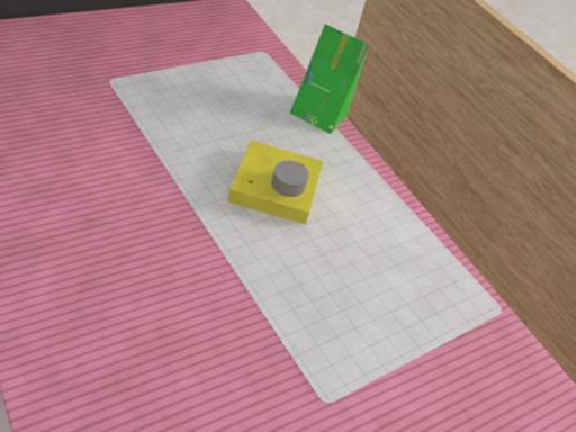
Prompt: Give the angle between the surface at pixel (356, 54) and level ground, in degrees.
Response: 69 degrees.

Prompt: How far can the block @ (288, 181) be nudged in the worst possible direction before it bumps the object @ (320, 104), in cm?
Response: 10 centimeters.

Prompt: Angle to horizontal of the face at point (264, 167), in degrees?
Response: 0 degrees.

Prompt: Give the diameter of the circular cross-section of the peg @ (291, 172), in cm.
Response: 5 centimeters.

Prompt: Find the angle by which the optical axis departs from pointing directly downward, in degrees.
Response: 45 degrees.

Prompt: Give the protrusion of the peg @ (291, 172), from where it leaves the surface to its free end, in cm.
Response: 2 centimeters.

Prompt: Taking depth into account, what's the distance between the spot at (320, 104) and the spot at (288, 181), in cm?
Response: 21 centimeters.

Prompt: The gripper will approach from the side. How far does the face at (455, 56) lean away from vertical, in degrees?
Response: 0 degrees.

